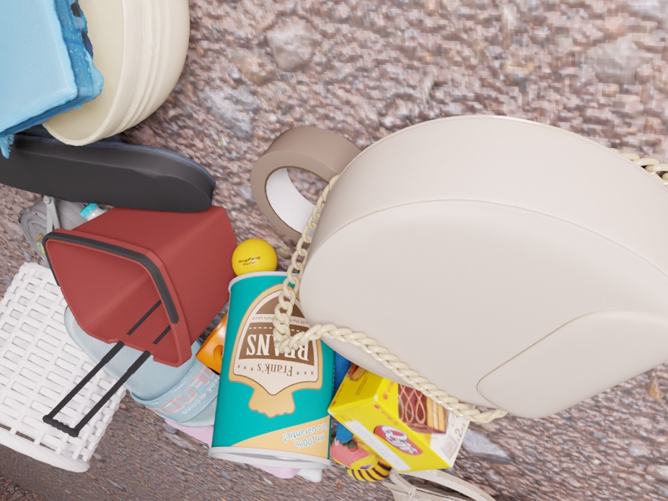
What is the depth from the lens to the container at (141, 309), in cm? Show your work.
Edges: (190, 212), (190, 427)
Physical span parallel to the image plane ≈ 18.5 cm
Apparent span = 427 − 212 = 215 px
Focal length ≈ 660 px
Depth = focal length × physical span ÷ apparent span = 660 × 18.5 ÷ 215 = 56.8 cm
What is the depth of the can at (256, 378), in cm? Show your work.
Edges: (283, 272), (263, 464)
Physical span parallel to the image plane ≈ 16.2 cm
Apparent span = √((283 − 263)² + (464 − 272)²) = 193 px
Depth = focal length × physical span ÷ apparent span = 660 × 16.2 ÷ 193 = 55.4 cm
